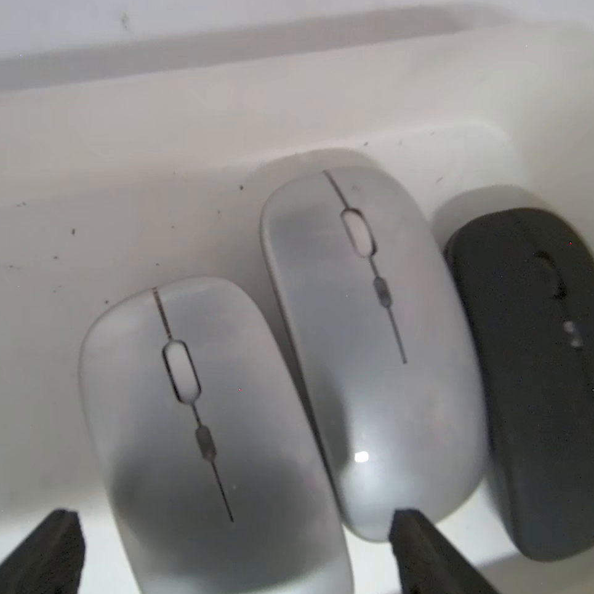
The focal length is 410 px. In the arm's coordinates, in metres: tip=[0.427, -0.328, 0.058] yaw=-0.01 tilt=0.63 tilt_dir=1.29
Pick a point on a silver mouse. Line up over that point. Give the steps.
Silver mouse: at (205, 445)
Where the gripper would land: (234, 512)
Gap right in the picture ≈ -0.007 m
Gap up in the picture ≈ 0.016 m
Picture right, in the arm's axes = (cos(yaw), sin(yaw)) = (cos(-0.01), sin(-0.01)) = (1.000, -0.010)
Picture up, in the arm's axes = (-sin(yaw), cos(yaw)) = (0.010, 1.000)
Move = gap right × picture right + gap up × picture up = -0.007 × (1.000, -0.010) + 0.016 × (0.010, 1.000) = (-0.007, 0.016) m
Goal = tip + move = (0.427, -0.328) + (-0.007, 0.016) = (0.420, -0.312) m
Distance to move = √((-0.007)² + 0.016²) = 0.017 m
Lined up to begin with (within 0.02 m)? 0.017 < 0.02, so yes
